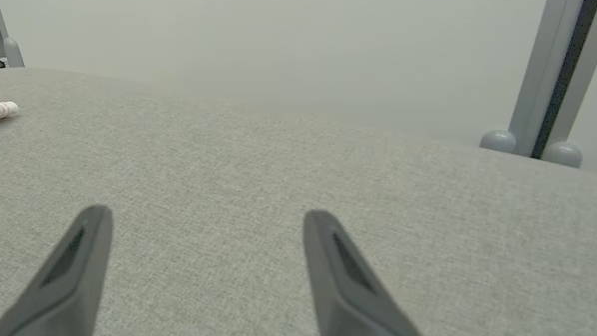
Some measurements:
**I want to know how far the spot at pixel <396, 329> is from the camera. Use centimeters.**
Roughly 8 centimeters.

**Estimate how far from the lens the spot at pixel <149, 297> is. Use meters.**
It's 0.23 meters away.

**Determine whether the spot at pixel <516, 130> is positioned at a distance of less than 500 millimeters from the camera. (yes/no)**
no

